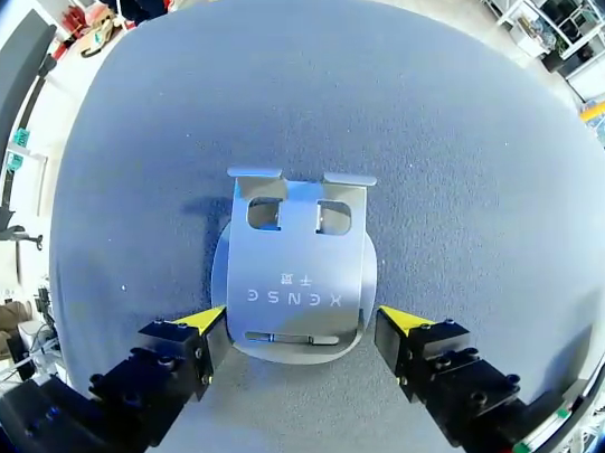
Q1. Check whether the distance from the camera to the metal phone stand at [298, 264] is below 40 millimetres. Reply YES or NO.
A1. NO

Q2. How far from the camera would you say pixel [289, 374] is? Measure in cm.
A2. 11.2 centimetres

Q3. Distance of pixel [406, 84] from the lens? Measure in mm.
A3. 127 millimetres

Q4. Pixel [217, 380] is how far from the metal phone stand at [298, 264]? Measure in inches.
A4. 3.5 inches

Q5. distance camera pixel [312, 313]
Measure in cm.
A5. 9.7 centimetres

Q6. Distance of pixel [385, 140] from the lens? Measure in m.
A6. 0.123 metres

